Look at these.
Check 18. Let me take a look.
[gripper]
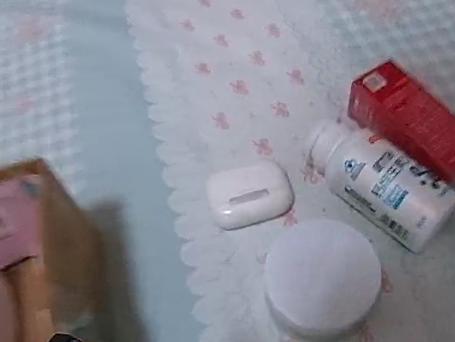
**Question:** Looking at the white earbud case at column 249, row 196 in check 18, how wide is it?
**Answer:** 5.6 cm

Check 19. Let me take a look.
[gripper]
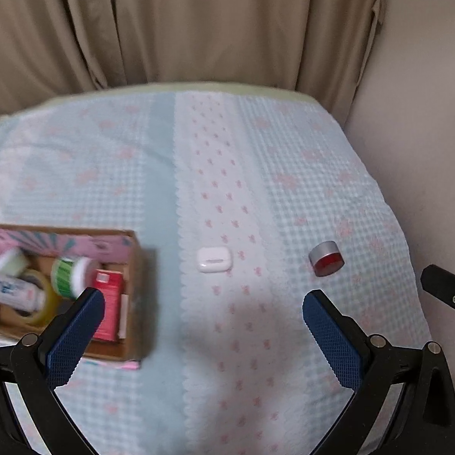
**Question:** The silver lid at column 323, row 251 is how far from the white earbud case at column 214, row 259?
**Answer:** 17.6 cm

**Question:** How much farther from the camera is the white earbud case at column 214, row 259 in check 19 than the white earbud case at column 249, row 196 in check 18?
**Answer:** 6.8 cm

